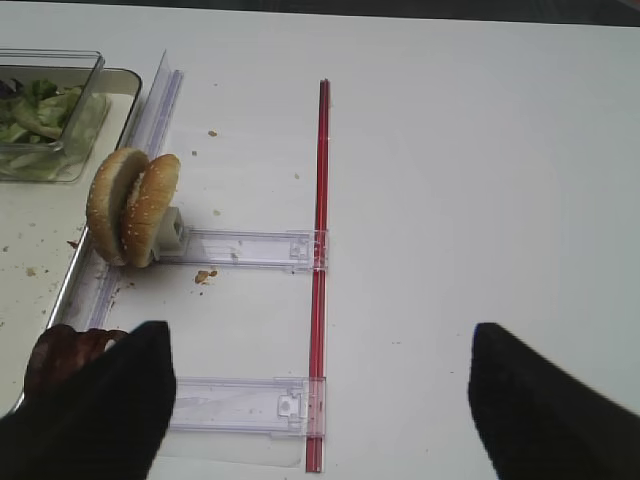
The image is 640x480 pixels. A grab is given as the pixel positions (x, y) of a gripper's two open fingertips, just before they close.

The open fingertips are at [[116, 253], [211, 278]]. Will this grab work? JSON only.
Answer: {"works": false, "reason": "finger_hits_object"}

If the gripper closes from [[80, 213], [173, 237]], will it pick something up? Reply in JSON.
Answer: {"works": true}

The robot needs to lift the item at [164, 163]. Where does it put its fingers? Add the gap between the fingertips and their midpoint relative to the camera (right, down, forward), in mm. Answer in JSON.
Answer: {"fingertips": [[79, 208], [197, 197]], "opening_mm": 82, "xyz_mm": [-132, -16, 353]}

